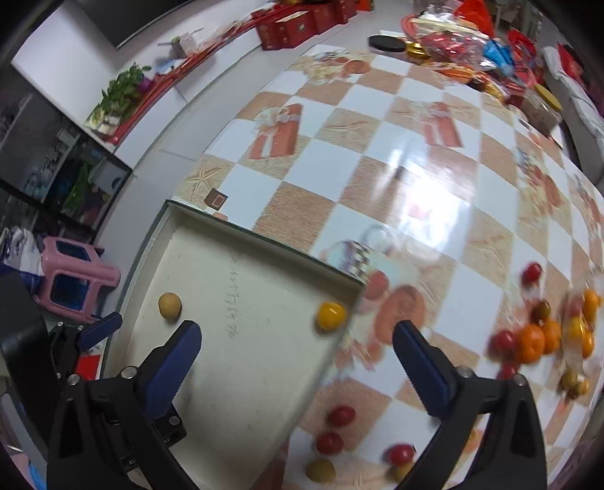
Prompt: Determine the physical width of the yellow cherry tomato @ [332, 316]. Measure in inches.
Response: My estimate is 0.8 inches.

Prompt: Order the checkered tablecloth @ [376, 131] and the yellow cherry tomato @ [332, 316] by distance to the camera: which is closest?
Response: The yellow cherry tomato is nearer.

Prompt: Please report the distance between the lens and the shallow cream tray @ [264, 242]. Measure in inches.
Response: Approximately 7.1 inches.

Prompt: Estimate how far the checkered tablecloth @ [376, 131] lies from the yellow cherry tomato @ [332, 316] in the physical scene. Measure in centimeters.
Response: My estimate is 20.7 centimeters.

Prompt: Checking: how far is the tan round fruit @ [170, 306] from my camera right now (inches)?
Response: 7.5 inches or so.

